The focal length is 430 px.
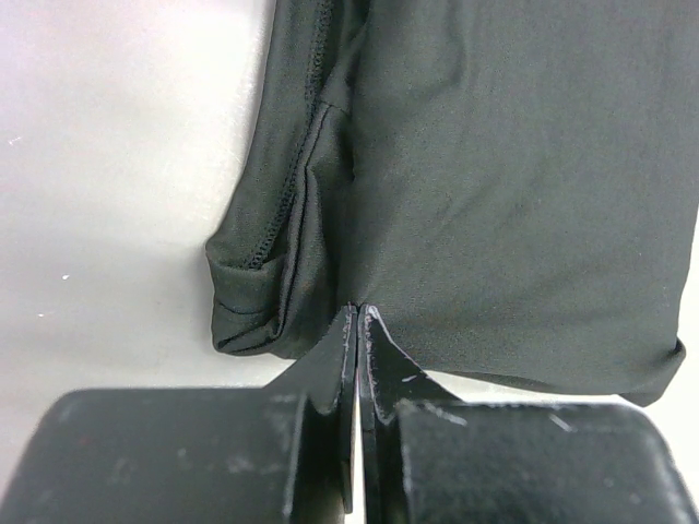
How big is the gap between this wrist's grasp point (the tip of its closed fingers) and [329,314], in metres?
0.017

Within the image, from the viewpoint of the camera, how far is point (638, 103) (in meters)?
0.192

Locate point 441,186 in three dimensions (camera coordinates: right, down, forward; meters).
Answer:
(0.033, -0.029, 0.160)

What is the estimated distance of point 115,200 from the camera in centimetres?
14.5

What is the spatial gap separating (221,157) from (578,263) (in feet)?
0.514

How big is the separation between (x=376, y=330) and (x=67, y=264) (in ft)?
0.350

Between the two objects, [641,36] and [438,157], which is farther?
[641,36]

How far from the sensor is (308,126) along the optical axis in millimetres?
160

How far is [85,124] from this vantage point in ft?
0.459

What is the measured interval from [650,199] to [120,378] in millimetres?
239

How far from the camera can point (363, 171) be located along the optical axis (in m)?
0.156

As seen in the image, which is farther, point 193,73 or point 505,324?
point 505,324

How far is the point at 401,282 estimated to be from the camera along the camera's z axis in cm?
15.9

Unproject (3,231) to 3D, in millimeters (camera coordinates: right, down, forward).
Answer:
(-112, -10, 135)

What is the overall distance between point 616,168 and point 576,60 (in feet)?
0.168

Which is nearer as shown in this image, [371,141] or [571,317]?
[371,141]

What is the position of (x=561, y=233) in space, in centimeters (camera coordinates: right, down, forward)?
(9.0, -1.3, 18.5)

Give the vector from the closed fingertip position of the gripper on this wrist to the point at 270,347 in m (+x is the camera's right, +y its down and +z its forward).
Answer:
(-0.032, 0.012, 0.009)

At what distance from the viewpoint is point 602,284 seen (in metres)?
0.192

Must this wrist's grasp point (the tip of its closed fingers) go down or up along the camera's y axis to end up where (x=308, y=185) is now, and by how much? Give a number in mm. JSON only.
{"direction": "up", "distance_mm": 48}

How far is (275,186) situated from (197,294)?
5.0cm

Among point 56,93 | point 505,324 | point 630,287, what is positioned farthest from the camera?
point 630,287

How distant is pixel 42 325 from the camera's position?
141 mm

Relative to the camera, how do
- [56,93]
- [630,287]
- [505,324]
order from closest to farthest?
[56,93] < [505,324] < [630,287]

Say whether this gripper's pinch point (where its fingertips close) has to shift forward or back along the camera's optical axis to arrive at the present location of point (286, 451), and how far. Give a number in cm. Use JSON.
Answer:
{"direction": "back", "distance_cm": 11.5}

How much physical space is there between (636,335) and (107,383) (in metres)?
0.228

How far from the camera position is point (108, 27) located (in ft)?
0.458
